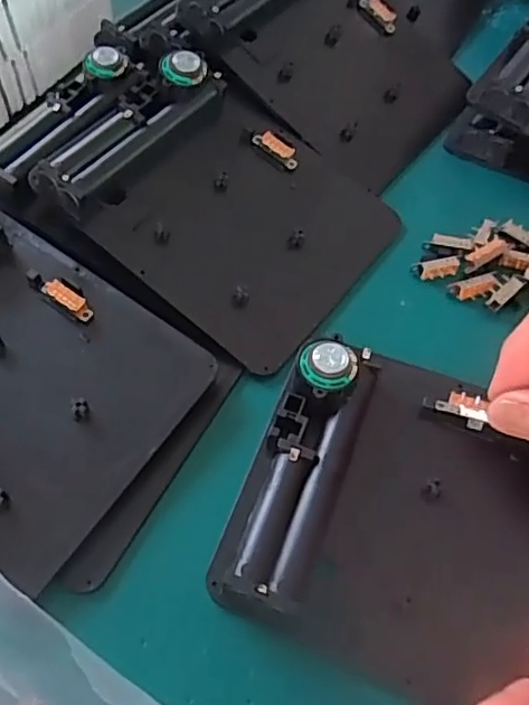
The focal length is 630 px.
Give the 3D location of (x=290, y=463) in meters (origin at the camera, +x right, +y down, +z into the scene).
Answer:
(0.008, 0.037, 0.218)

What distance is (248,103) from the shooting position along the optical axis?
0.301 metres

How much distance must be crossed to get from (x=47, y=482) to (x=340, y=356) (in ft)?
0.368

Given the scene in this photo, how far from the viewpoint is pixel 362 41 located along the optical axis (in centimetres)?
34.9

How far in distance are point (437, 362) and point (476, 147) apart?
129mm

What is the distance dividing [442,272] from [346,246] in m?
0.042

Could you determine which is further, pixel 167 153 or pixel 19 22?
pixel 19 22

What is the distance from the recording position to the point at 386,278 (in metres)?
0.283

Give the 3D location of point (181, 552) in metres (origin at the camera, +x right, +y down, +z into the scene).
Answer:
(-0.029, 0.068, 0.216)

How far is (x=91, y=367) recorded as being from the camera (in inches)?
9.25

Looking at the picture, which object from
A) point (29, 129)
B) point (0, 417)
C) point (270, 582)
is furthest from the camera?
point (29, 129)

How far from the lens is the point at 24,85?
338 mm

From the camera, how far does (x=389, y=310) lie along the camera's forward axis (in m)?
0.274

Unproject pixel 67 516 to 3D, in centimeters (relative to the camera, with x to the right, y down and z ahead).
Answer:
(-6.7, 5.5, 21.0)

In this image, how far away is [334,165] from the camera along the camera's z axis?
12.11 inches

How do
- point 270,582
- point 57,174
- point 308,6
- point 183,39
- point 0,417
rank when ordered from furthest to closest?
1. point 308,6
2. point 183,39
3. point 57,174
4. point 0,417
5. point 270,582

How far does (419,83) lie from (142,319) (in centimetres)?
21.4

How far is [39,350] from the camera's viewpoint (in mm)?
234

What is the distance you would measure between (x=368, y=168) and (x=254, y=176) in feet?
0.198

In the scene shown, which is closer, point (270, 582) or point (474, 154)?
point (270, 582)

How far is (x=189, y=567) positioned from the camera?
21.3 cm

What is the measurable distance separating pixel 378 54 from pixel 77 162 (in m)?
0.188
